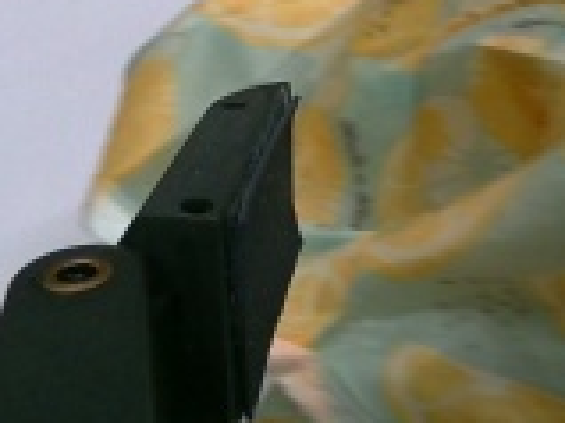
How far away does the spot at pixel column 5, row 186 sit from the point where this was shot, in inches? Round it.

12 in

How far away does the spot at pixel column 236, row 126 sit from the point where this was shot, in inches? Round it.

4 in

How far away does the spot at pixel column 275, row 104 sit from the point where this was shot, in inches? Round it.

4 in

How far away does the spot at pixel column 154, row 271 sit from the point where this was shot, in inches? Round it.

3 in

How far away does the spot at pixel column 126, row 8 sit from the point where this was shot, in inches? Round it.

15 in

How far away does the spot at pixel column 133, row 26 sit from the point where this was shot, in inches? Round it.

14 in

